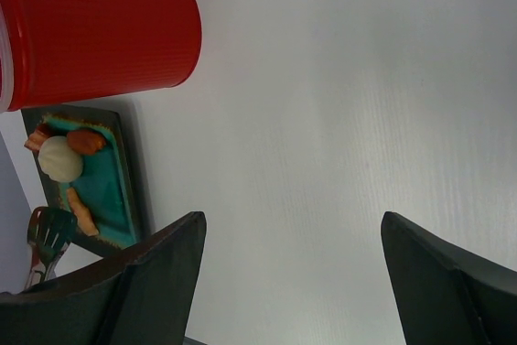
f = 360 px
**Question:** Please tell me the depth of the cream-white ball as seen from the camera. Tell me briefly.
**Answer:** The camera is 42.9 centimeters from the cream-white ball.

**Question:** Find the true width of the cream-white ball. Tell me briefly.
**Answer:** I'd estimate 5.7 centimeters.

